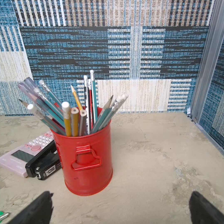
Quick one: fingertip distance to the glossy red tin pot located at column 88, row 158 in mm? 115 millimeters
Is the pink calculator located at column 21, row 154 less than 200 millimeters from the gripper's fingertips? No
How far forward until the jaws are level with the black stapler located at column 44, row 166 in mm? 135 millimeters
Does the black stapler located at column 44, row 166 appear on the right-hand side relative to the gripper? No
